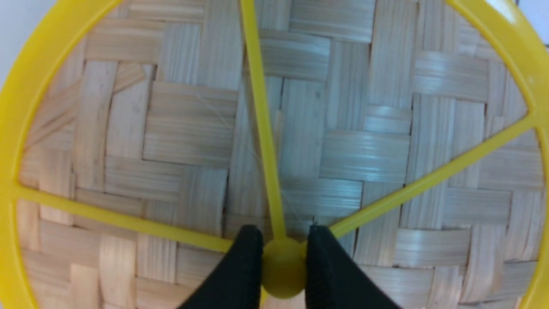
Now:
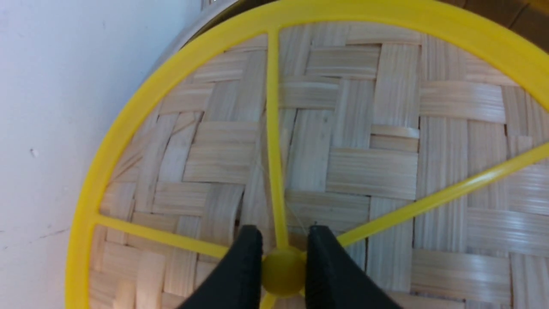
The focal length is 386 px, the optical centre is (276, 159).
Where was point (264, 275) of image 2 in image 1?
on the gripper
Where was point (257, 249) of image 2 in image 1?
on the gripper
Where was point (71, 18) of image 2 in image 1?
out of view
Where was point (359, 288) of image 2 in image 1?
on the gripper
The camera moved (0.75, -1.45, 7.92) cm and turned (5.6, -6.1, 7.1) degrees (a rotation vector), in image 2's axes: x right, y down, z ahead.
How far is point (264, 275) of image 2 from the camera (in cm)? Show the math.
Same point in image 1: it moves with the camera, so can't triangulate
Estimated depth ≈ 11.4 cm
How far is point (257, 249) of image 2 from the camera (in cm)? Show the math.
Same point in image 1: it moves with the camera, so can't triangulate
Estimated depth ≈ 10.1 cm
